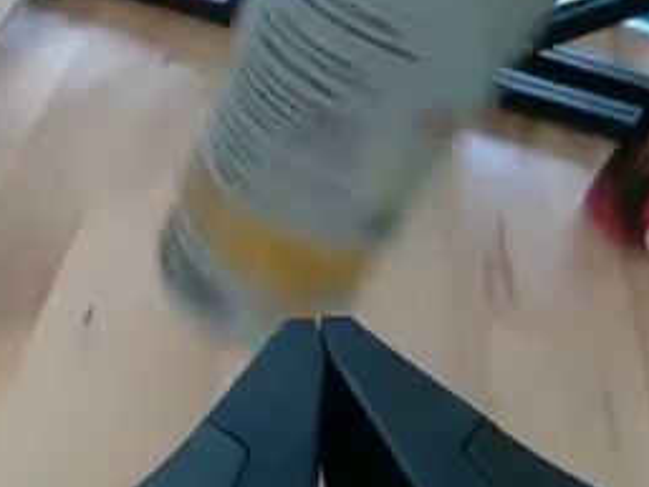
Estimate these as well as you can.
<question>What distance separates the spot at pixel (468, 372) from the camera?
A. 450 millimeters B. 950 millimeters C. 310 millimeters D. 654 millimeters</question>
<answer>A. 450 millimeters</answer>
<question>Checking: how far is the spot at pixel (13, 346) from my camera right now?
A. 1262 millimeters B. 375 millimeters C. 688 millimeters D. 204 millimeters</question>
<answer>B. 375 millimeters</answer>
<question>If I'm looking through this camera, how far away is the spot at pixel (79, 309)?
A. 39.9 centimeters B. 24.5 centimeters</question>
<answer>A. 39.9 centimeters</answer>
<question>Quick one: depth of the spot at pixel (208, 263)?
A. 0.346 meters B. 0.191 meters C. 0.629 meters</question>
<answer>B. 0.191 meters</answer>
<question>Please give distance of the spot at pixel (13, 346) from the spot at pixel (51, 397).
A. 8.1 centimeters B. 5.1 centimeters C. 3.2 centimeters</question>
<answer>C. 3.2 centimeters</answer>
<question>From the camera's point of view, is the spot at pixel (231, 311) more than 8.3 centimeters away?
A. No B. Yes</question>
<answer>B. Yes</answer>
